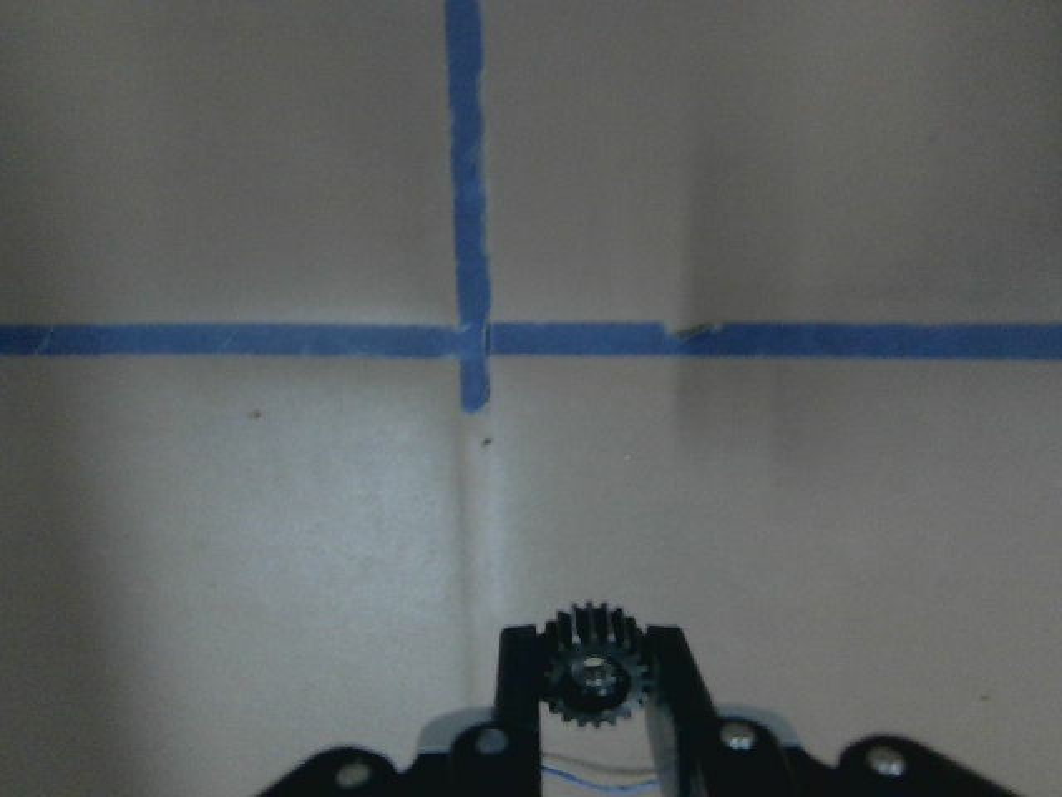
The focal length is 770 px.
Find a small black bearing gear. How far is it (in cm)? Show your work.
Location: (599, 679)
Endpoints: (595, 606), (599, 724)
Size in the image = sqrt((599 - 595)^2 + (724 - 606)^2) = 118 px
Real size ≈ 2.1 cm
Distance = focal length * real size / size in the image = 770 * 2.1 / 118 = 13.7 cm
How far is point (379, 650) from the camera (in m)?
0.255
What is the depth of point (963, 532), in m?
0.222
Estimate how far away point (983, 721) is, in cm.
23.5
